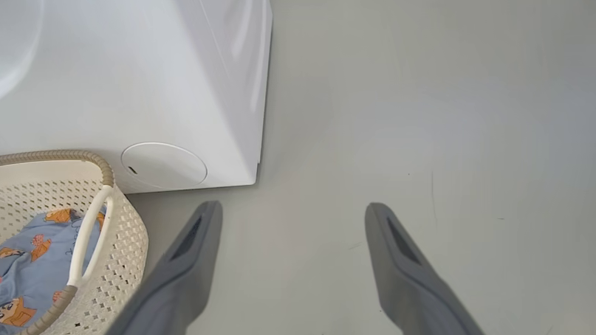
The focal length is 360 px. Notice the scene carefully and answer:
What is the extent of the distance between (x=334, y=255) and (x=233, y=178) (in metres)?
0.165

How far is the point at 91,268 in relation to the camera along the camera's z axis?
34.0 cm

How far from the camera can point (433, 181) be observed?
478 millimetres

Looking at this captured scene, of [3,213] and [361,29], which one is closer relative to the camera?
[3,213]

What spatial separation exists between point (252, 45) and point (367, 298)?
14.73 inches

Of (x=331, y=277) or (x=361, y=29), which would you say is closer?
(x=331, y=277)

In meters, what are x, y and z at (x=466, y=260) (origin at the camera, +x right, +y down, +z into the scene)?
(0.188, 0.103, 0.416)

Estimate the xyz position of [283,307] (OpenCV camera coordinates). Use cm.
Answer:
(-1.7, 15.9, 41.8)

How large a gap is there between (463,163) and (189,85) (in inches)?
14.17

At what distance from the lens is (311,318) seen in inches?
16.01

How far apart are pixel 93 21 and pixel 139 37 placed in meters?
0.038

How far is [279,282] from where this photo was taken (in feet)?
1.425

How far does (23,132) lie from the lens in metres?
0.405

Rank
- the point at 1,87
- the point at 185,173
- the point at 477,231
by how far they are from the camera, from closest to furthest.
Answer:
the point at 1,87 < the point at 477,231 < the point at 185,173

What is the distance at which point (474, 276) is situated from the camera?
0.405 meters

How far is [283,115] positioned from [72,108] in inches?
12.04

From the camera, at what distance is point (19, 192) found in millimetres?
483

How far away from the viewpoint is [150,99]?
36.3cm

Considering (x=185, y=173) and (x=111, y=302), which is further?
(x=185, y=173)

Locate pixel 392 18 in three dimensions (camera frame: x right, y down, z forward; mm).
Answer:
(178, -281, 677)

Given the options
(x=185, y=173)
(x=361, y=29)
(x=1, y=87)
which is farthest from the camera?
(x=361, y=29)

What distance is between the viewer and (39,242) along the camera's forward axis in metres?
0.504

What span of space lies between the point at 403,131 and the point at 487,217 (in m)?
0.160
